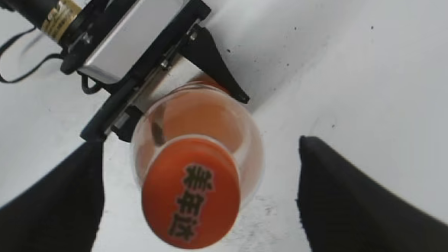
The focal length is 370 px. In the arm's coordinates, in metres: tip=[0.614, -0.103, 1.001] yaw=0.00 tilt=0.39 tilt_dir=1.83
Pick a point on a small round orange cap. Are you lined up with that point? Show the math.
Small round orange cap: at (190, 202)
Where the gripper would land: (202, 169)
Error right in the image ≈ -0.002 m
Error up in the image ≈ -0.006 m
Image right, in the arm's axes = (cos(yaw), sin(yaw)) = (cos(0.00), sin(0.00)) = (1.000, 0.000)
Image up, in the arm's axes = (-sin(yaw), cos(yaw)) = (0.000, 1.000)
Move = error right × image right + error up × image up = -0.002 × (1.000, 0.000) + (-0.006) × (0.000, 1.000) = (-0.002, -0.006) m
Goal = tip + move = (0.614, -0.103) + (-0.002, -0.006) = (0.612, -0.109) m
Length of the move = √((-0.002)² + (-0.006)²) = 0.006 m
Lined up (within 0.02 m)? 0.006 < 0.02, so yes
